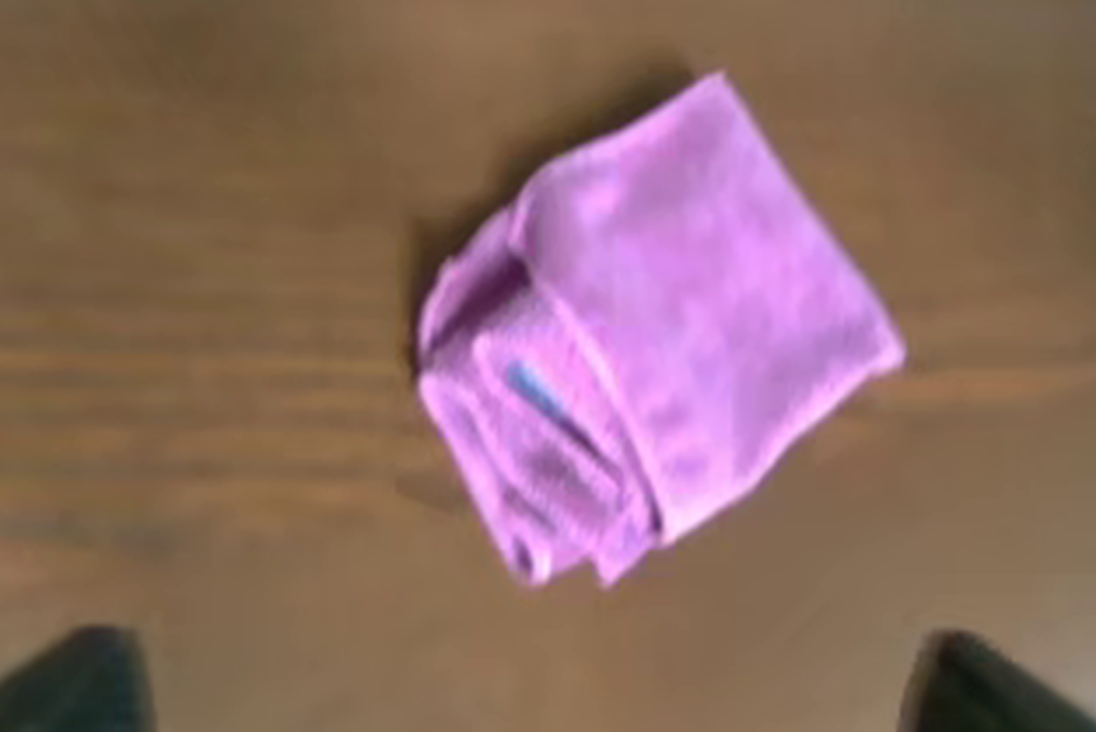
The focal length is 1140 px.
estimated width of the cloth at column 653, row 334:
144 mm
